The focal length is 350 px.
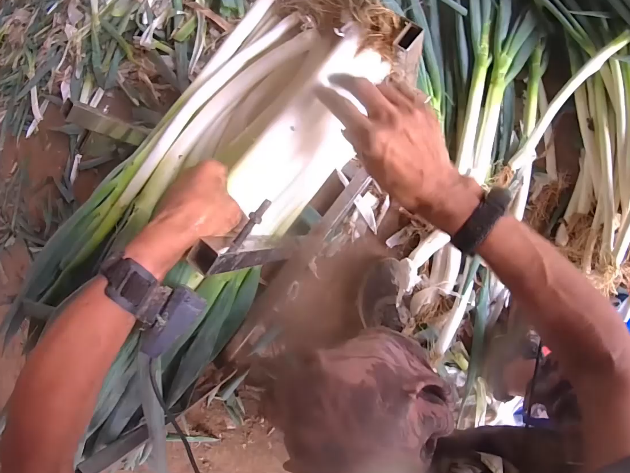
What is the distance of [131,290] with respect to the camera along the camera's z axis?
240 millimetres

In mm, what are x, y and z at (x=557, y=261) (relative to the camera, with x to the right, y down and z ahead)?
(212, 23, 253)

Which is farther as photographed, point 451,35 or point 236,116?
point 451,35

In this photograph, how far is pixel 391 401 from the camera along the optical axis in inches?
8.68

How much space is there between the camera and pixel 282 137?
358mm

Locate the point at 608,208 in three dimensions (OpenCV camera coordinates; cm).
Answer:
(54.4, -4.7, 47.7)

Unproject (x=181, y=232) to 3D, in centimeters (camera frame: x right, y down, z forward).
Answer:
(-11.1, -0.3, 27.6)

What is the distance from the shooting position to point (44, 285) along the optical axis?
442 millimetres

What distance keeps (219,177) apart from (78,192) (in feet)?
2.741

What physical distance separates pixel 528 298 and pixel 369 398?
0.166 metres

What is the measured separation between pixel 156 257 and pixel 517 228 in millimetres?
304

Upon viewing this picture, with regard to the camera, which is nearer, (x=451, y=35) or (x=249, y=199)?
(x=249, y=199)

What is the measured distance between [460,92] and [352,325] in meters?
0.526

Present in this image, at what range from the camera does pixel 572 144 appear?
0.564 meters

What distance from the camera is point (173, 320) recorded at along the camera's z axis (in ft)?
0.891

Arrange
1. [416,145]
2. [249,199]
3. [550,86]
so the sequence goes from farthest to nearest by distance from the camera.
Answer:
[550,86] > [249,199] > [416,145]

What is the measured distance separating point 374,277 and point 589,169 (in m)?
0.502

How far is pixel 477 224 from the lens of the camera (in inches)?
11.19

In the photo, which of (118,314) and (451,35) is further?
(451,35)

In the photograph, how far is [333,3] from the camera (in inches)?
15.32

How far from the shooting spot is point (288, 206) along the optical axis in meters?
0.474

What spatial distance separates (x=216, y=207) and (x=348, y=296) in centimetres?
45.2

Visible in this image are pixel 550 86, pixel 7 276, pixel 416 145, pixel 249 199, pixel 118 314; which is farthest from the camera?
pixel 7 276
